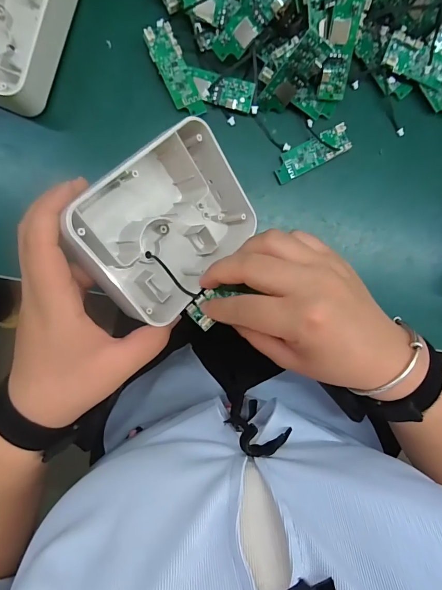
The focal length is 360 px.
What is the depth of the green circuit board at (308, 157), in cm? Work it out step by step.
Edge pixels: (274, 173), (346, 134)
Physical size ≈ 7.2 cm
Size in the image = sqrt((346 - 274)^2 + (173 - 134)^2) = 82 px
Distance = focal length * physical size / size in the image = 360 * 7.2 / 82 = 31.6 cm
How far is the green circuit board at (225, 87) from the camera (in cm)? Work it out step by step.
Edge pixels: (189, 73), (254, 90)
Physical size ≈ 5.7 cm
Size in the image = sqrt((254 - 189)^2 + (90 - 73)^2) = 67 px
Distance = focal length * physical size / size in the image = 360 * 5.7 / 67 = 30.6 cm
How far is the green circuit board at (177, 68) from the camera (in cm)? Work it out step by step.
Edge pixels: (157, 21), (199, 115)
Physical size ≈ 8.4 cm
Size in the image = sqrt((199 - 157)^2 + (115 - 21)^2) = 103 px
Distance = focal length * physical size / size in the image = 360 * 8.4 / 103 = 29.4 cm
